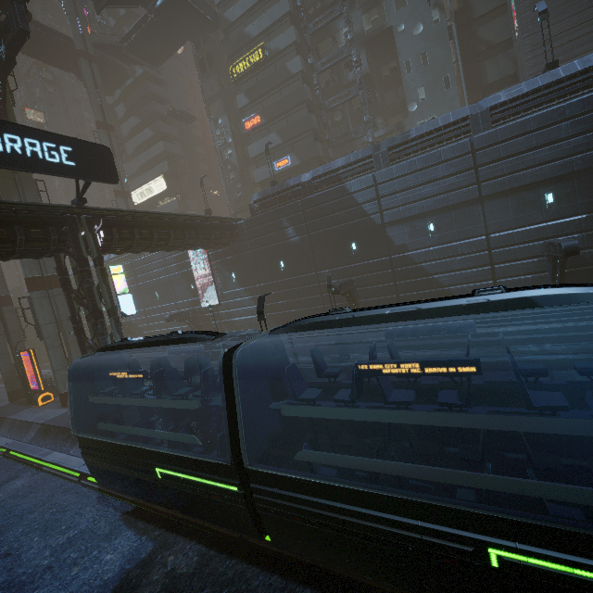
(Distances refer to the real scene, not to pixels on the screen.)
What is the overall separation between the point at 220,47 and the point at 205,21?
411cm

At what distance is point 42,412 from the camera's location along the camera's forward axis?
22859 millimetres

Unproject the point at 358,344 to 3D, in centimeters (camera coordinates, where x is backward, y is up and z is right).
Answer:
(-2239, -360, 465)

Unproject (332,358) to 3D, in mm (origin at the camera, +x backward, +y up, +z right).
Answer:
(-20500, -4260, 2466)

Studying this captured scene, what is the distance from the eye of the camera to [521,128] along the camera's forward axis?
16.7m

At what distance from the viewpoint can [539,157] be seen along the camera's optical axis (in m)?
16.5

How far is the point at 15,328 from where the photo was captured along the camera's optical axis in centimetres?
2888

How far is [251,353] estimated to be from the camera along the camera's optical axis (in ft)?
24.2

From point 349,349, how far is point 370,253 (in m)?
7.31

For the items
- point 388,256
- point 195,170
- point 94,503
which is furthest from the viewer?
point 195,170

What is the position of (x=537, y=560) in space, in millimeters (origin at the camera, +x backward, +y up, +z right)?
(-4195, -3730, 3415)

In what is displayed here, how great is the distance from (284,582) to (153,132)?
55726 millimetres

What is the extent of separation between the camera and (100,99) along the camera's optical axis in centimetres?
3938

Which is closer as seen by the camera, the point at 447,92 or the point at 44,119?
the point at 447,92

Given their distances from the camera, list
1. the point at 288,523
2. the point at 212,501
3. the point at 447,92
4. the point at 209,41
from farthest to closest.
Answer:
1. the point at 209,41
2. the point at 447,92
3. the point at 212,501
4. the point at 288,523

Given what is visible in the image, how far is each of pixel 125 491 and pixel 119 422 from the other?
2331mm

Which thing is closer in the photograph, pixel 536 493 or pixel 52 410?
pixel 536 493

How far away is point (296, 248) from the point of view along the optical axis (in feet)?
82.3

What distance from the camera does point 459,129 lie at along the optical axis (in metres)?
18.6

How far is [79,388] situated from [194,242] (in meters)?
14.4

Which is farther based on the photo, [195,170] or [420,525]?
[195,170]

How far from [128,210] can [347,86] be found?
28626 mm

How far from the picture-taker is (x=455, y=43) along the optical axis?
90.8 feet
